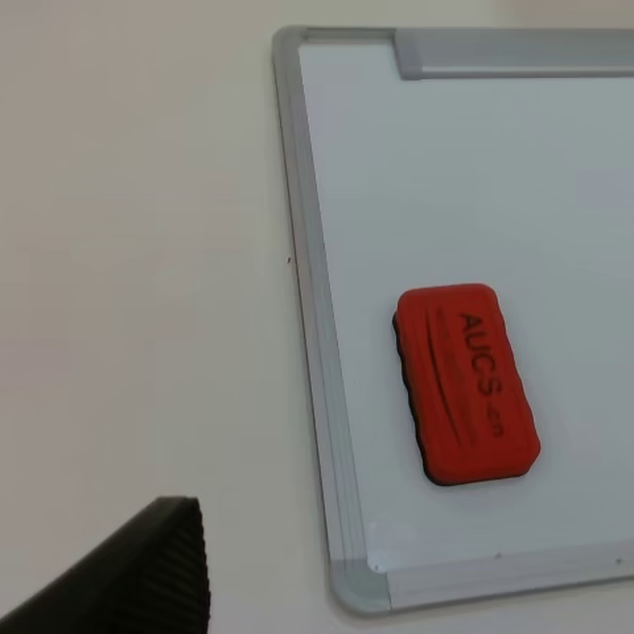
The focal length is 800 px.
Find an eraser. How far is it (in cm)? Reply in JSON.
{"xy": [477, 435], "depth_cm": 38.9}
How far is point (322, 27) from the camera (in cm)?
54.2
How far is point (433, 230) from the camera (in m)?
0.474
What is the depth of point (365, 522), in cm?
37.4
